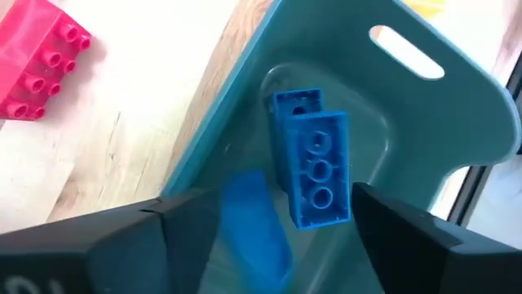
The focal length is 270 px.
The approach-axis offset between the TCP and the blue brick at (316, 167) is 0.040 m.
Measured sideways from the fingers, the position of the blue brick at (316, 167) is 0.020 m right.
